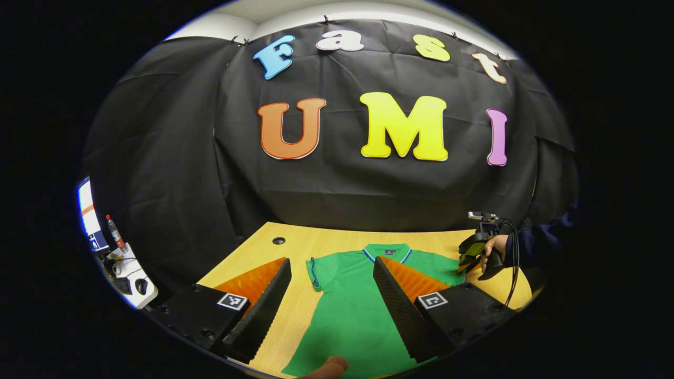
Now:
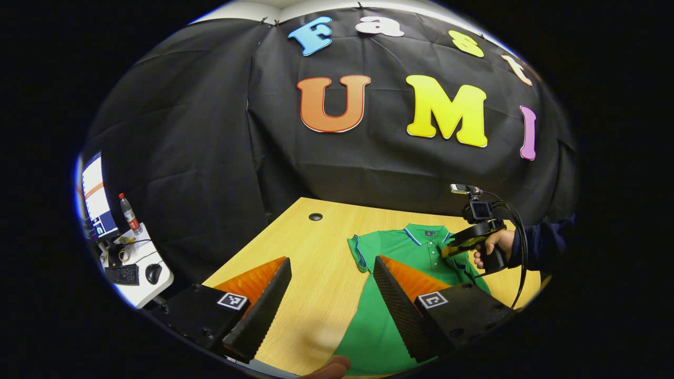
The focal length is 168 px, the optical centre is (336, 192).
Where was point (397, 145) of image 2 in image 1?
[352, 167]
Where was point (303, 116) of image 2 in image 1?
[263, 143]
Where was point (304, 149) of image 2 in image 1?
[266, 175]
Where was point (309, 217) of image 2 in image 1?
[273, 241]
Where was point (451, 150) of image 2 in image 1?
[408, 168]
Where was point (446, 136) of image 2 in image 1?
[402, 154]
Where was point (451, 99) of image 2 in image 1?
[406, 114]
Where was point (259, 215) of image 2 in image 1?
[231, 238]
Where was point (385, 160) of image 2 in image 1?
[342, 183]
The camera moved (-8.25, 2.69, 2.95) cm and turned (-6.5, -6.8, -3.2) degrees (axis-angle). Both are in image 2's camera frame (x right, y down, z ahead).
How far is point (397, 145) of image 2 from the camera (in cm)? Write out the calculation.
In image 1: (352, 167)
Lens distortion: too large to triangulate
Estimated depth ≈ 56.2 cm
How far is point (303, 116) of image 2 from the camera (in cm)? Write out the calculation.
In image 1: (263, 143)
Lens distortion: too large to triangulate
Estimated depth ≈ 63.4 cm
